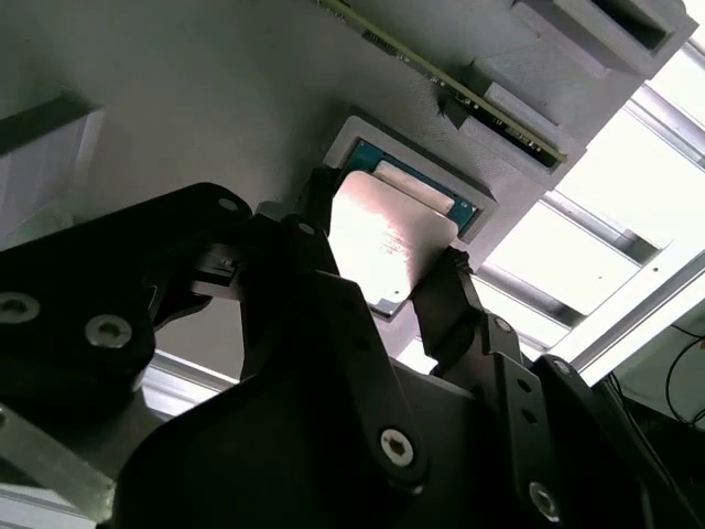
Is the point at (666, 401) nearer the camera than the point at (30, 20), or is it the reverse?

the point at (30, 20)

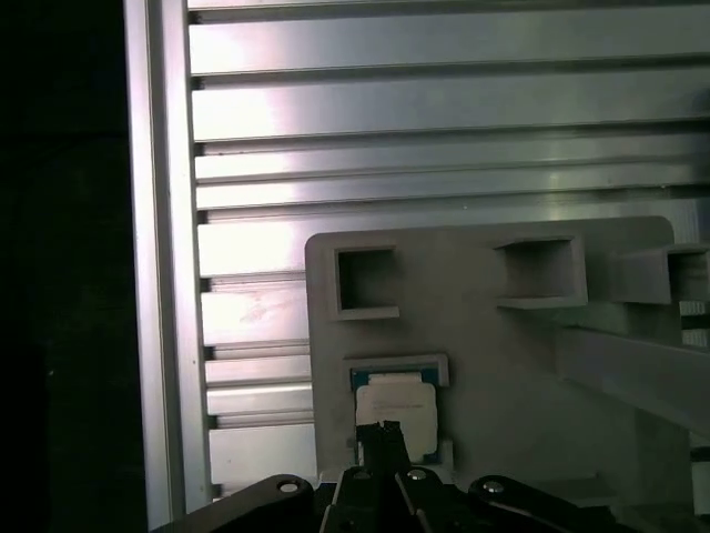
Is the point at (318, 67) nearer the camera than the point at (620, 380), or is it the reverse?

the point at (620, 380)

